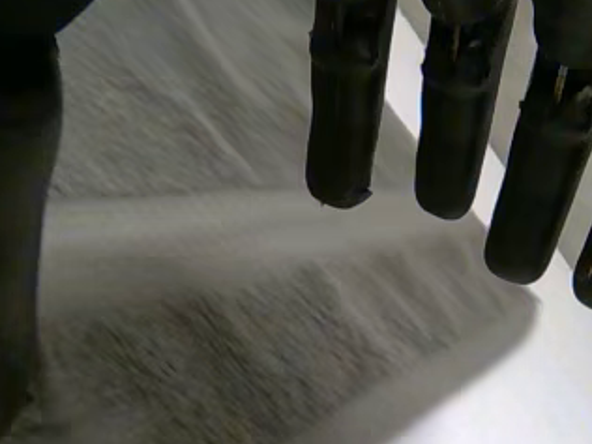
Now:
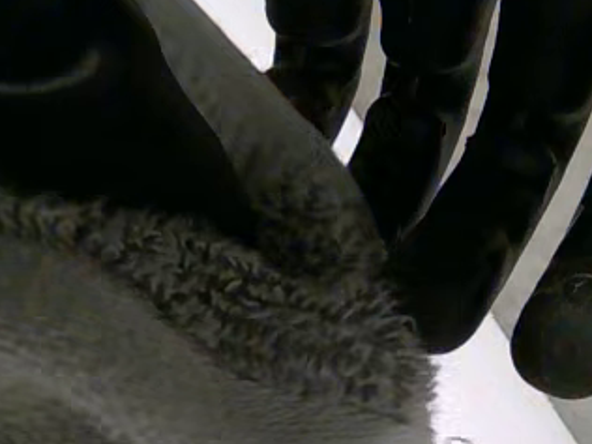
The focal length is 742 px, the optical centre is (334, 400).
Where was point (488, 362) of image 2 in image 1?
out of view
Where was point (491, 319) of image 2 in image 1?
out of view
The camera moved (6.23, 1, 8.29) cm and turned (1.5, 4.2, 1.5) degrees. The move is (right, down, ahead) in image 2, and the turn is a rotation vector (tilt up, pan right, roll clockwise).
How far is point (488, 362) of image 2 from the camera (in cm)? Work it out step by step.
Match in image 1: out of view, so can't triangulate
Depth by eye ≈ 47.0 cm
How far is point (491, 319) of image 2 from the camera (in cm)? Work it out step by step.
Match in image 1: out of view, so can't triangulate
Depth by eye ≈ 52.3 cm
